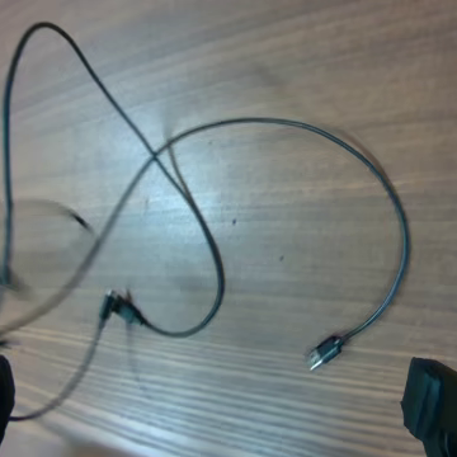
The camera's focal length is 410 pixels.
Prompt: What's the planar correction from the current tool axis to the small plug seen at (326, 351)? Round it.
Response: To line the gripper up with the small plug seen at (326, 351) in its own frame, it should move 3 inches right and 6 inches down.

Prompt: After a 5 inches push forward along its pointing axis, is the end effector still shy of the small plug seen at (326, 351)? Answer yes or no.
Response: yes

